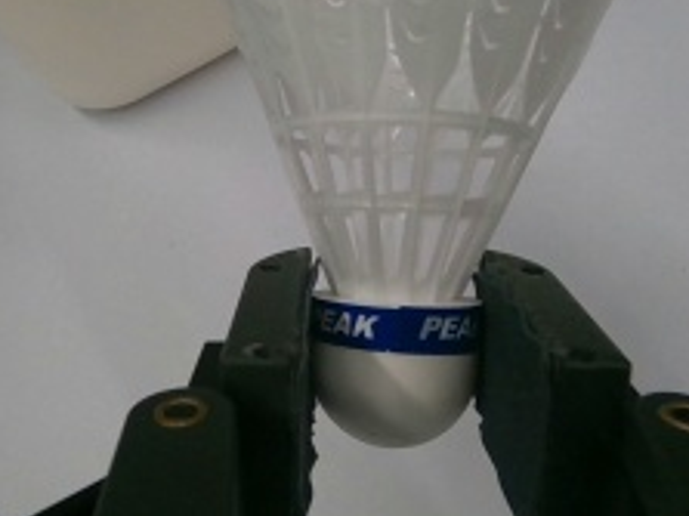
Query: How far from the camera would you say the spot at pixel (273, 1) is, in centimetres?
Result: 6.9
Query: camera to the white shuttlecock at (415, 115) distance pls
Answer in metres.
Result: 0.069
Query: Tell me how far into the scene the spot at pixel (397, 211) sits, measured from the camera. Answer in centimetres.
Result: 7.3
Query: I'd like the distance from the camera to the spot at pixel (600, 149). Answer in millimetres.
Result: 263
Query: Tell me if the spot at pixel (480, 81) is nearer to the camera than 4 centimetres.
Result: nope
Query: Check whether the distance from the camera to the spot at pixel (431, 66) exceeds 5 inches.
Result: nope
